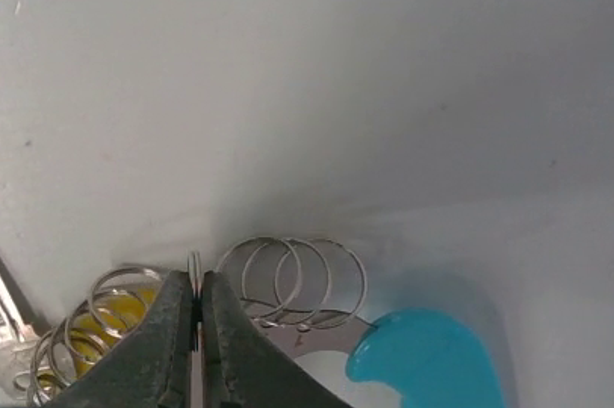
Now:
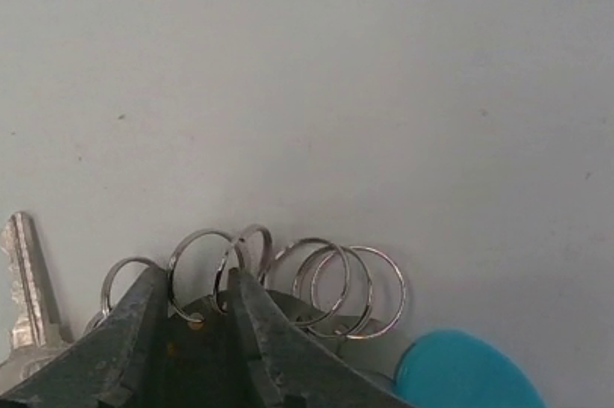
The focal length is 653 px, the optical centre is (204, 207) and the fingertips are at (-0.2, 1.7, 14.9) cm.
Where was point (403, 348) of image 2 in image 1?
[363, 330]
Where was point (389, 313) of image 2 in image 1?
[352, 297]
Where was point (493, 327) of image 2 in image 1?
[455, 300]
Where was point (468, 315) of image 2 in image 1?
[431, 291]
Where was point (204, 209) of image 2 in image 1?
[173, 216]
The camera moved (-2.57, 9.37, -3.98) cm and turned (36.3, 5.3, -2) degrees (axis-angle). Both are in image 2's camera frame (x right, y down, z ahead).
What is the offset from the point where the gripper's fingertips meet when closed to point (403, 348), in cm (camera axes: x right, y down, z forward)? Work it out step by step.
Same point in image 1: (363, 330)
Lens distortion: small
With the camera's turn undone = (363, 330) rotated by (-36.3, -5.3, 2) degrees = (337, 904)
Shift in y = 904 - 348 = 556 px
Pixels from centre = 904 - 207 = 697 px
Depth = (focal length * move down - pixels from centre * move ahead) / shift = (653 * 9.37 - 697 * (-3.98)) / 556 = (6118.61 - (-2774.06)) / 556 = 8892.67 / 556 = 16.0 cm
Right of the camera = (x - centre x) * depth / focal length = (403 - 204) * 16.0 / 653 = 4.9 cm
Down from the camera = (y - centre y) * depth / focal length = (348 - 207) * 16.0 / 653 = 3.5 cm
Offset = (right, down, depth) - fingertips = (4.9, 3.5, 16.0) - (-0.2, 1.7, 14.9) = (5.1, 1.8, 1.1) cm
Would the fingertips close on that exact spot? no
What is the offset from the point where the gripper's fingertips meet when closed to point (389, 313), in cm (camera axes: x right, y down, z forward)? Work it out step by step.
Same point in image 1: (352, 297)
Lens distortion: small
With the camera's turn undone = (352, 297) rotated by (-36.3, -5.3, 2) degrees = (317, 840)
Shift in y = 840 - 313 = 527 px
Pixels from centre = 840 - 207 = 633 px
Depth = (focal length * move down - pixels from centre * move ahead) / shift = (653 * 9.37 - 633 * (-3.98)) / 527 = (6118.61 - (-2519.34)) / 527 = 8637.95 / 527 = 16.4 cm
Right of the camera = (x - centre x) * depth / focal length = (389 - 204) * 16.4 / 653 = 4.6 cm
Down from the camera = (y - centre y) * depth / focal length = (313 - 207) * 16.4 / 653 = 2.7 cm
Offset = (right, down, depth) - fingertips = (4.6, 2.7, 16.4) - (-0.2, 1.7, 14.9) = (4.8, 1.0, 1.5) cm
Would the fingertips close on that exact spot? maybe
